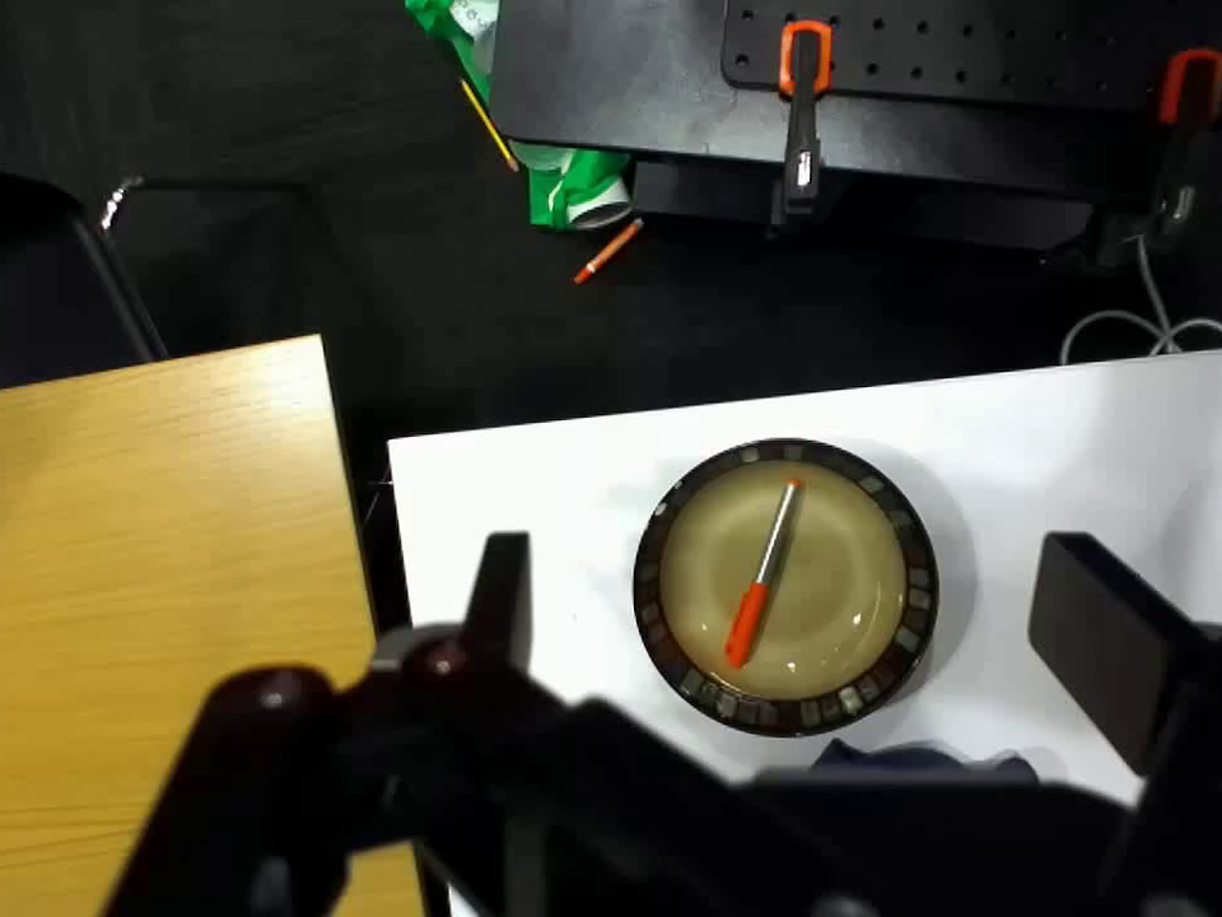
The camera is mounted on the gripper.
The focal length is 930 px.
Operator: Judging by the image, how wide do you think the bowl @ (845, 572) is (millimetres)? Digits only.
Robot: 199
